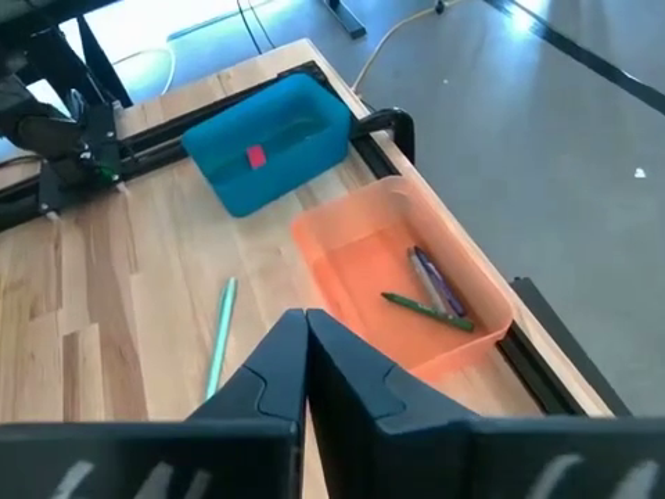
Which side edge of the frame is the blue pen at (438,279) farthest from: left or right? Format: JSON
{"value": "left"}

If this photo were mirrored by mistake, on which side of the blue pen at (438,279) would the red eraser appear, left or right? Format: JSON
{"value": "right"}

